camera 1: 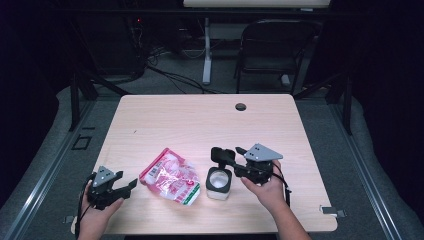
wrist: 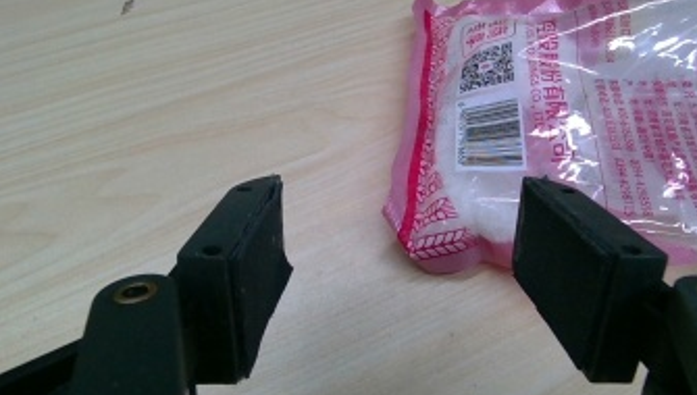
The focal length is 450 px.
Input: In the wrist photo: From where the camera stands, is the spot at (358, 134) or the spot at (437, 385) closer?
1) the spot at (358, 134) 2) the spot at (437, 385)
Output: 2
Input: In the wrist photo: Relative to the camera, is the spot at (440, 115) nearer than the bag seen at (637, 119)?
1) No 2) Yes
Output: 1
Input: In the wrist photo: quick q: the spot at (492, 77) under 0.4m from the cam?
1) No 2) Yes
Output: 2
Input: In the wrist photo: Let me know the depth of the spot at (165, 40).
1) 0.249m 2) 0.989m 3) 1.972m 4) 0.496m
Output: 1
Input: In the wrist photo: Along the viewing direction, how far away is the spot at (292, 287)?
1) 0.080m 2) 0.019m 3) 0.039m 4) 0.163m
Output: 4
